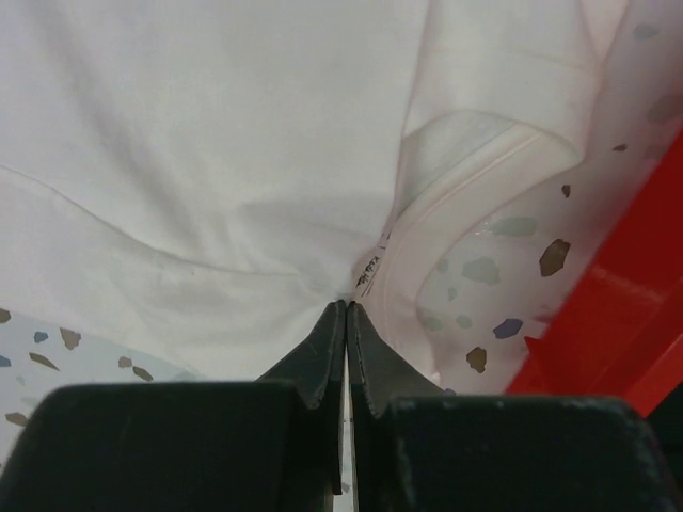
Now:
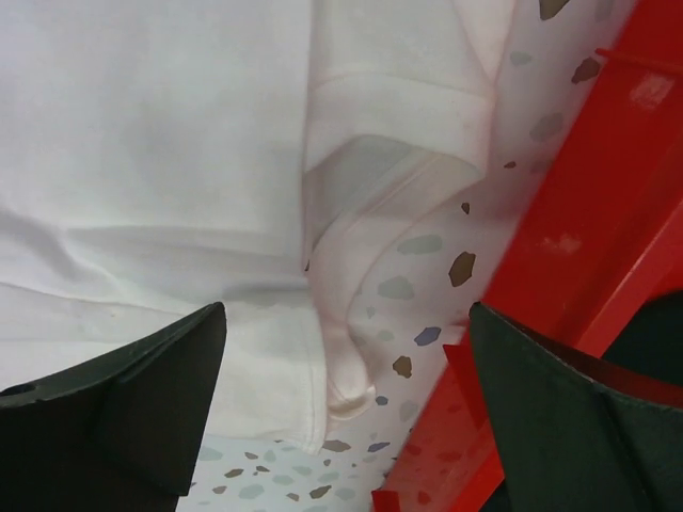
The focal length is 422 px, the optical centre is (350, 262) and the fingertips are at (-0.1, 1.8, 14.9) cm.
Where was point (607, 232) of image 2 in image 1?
out of view
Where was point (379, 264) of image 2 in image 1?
[466, 241]
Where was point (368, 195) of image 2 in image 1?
[460, 170]
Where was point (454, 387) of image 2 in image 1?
[533, 388]
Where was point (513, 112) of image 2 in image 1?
[628, 91]
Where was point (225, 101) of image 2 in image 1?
[340, 63]
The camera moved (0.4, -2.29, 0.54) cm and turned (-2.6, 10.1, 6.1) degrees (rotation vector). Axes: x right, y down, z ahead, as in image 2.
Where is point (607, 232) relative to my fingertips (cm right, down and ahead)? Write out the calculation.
Match in image 1: out of view, so can't triangulate
Estimated depth ≈ 13.1 cm
Right of the camera = (x - centre x) * depth / focal length = (607 - 350) * 13.1 / 422 = 8.0 cm
Down from the camera = (y - centre y) * depth / focal length = (232 - 262) * 13.1 / 422 = -0.9 cm
From the fingertips = (right, down, depth) - fingertips = (8.0, -0.9, 13.1) - (-0.1, 1.8, 14.9) = (8.1, -2.7, -1.8) cm
Between the fingers? no
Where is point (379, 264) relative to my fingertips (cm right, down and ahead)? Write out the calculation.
Match in image 1: (466, 241)
Lens distortion: small
Corrected for the turn = (466, 241) rotated by (2.6, -10.1, -6.1) degrees = (386, 215)
Disparity in y = 215 - 264 = -49 px
Pixels from centre = 215 - 262 = -47 px
Depth = (focal length * move down - pixels from centre * move ahead) / disparity = (422 * (-2.29) - (-47) * 0.54) / (-49) = (-966.38 - (-25.38)) / (-49) = -941 / (-49) = 19.2 cm
Right of the camera = (x - centre x) * depth / focal length = (379 - 350) * 19.2 / 422 = 1.3 cm
Down from the camera = (y - centre y) * depth / focal length = (264 - 262) * 19.2 / 422 = 0.1 cm
From the fingertips = (right, down, depth) - fingertips = (1.3, 0.1, 19.2) - (-0.1, 1.8, 14.9) = (1.4, -1.7, 4.3) cm
Between the fingers? no
